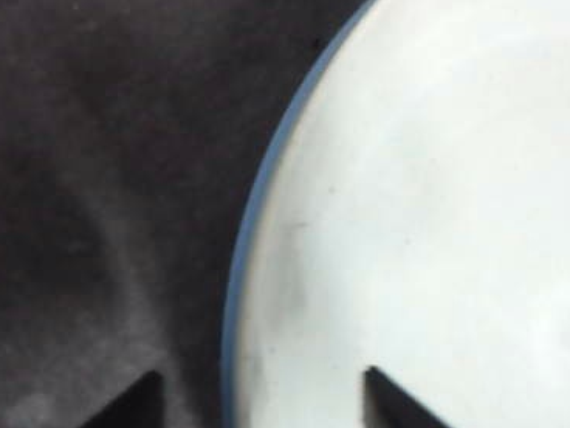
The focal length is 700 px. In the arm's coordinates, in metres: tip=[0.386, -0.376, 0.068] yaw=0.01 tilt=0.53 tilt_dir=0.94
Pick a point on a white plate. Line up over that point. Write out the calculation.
White plate: pixel (499, 213)
Going straight down, the gripper lands at: (248, 378)
Gap right in the image ≈ 0.069 m
Gap up in the image ≈ 0.034 m
Image right, in the arm's axes = (cos(yaw), sin(yaw)) = (cos(0.01), sin(0.01)) = (1.000, 0.010)
Image up, in the arm's axes = (-sin(yaw), cos(yaw)) = (-0.010, 1.000)
Move = gap right × image right + gap up × image up = 0.069 × (1.000, 0.010) + 0.034 × (-0.010, 1.000) = (0.069, 0.035) m
Target = tip + move = (0.386, -0.376) + (0.069, 0.035) = (0.455, -0.341) m
Length of the move = √(0.069² + 0.035²) = 0.077 m
Lined up already (within 0.02 m)? 0.077 ≥ 0.02, so no
